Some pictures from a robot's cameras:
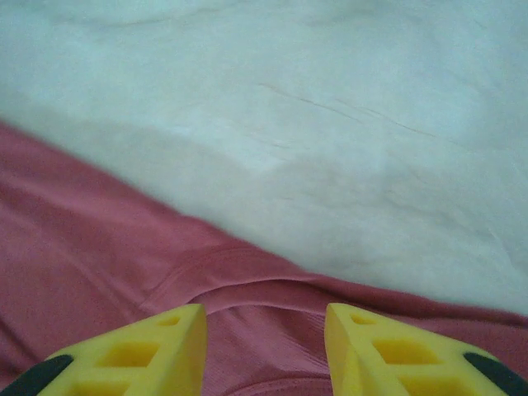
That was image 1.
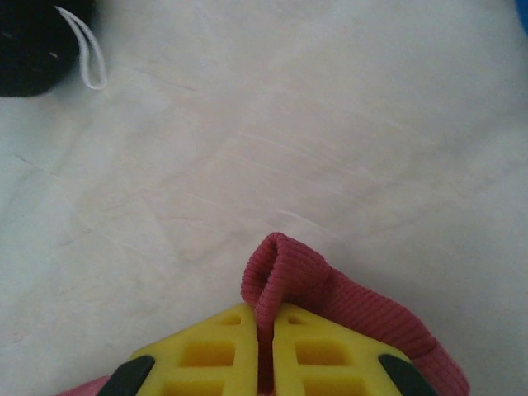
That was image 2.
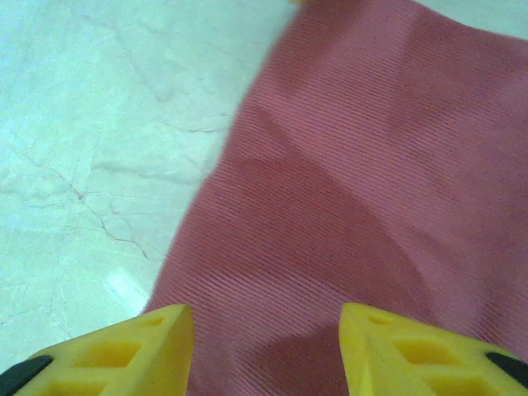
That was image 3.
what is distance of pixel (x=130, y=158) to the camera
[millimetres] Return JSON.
{"result_mm": 173}
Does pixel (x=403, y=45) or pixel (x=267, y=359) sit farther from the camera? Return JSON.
{"result": "pixel (x=403, y=45)"}
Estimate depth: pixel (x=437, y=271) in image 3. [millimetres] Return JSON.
{"result_mm": 122}
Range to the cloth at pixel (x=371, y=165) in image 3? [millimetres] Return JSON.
{"result_mm": 132}
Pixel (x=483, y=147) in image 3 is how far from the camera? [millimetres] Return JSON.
{"result_mm": 127}
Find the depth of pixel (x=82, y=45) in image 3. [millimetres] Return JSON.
{"result_mm": 194}
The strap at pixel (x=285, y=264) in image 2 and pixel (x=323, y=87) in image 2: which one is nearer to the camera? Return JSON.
{"result": "strap at pixel (x=285, y=264) in image 2"}
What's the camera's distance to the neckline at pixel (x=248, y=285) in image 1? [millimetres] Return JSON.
{"result_mm": 175}
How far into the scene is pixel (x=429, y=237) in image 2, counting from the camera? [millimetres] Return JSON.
{"result_mm": 102}
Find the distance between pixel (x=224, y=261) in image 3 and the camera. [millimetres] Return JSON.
{"result_mm": 127}
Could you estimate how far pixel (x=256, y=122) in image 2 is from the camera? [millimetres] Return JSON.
{"result_mm": 137}
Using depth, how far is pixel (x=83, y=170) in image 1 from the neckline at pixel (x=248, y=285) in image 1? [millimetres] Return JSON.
{"result_mm": 135}
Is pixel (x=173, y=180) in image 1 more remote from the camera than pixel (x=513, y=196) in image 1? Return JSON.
{"result": true}
